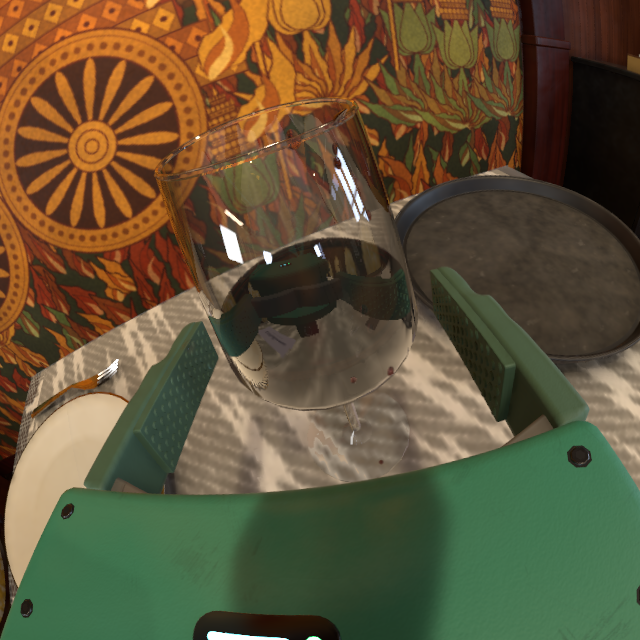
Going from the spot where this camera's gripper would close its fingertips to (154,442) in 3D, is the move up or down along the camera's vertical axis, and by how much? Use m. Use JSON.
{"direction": "down", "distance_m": 0.040}

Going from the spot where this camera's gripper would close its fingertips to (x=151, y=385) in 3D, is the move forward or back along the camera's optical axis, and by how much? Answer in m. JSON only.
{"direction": "back", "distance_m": 0.040}

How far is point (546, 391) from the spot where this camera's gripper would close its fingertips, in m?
0.101

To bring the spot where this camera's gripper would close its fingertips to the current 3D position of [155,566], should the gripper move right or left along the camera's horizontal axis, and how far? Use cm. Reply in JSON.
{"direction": "left", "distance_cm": 2.4}

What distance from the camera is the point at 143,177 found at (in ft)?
2.364

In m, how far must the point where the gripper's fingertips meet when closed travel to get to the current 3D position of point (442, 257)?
0.269

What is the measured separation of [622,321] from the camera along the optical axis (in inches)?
9.42

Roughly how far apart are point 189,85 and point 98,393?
28.54 inches

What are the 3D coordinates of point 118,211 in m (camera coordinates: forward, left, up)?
(0.746, 0.547, 0.295)

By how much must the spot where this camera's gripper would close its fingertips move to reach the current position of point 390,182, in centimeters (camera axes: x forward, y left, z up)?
(86.1, -23.4, 45.3)

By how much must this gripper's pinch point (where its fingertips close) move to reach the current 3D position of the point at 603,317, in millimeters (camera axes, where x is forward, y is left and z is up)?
(104, -292, 1)

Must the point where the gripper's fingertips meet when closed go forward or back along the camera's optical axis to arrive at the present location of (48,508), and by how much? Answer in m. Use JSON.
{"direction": "forward", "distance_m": 0.087}

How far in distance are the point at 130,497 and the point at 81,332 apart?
1.160 meters

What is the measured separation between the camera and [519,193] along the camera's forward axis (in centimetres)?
42.3

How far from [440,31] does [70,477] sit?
4.299ft

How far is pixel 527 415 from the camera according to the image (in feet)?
0.229

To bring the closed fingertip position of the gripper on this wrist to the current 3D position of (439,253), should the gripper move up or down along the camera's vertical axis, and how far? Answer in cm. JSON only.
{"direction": "up", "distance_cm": 7.7}

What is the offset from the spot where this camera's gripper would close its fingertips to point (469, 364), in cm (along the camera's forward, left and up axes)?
(-4.4, -5.2, -1.6)

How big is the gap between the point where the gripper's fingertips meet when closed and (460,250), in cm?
28.7

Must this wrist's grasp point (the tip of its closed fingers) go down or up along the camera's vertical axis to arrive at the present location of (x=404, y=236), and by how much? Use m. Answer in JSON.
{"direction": "up", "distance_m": 0.106}
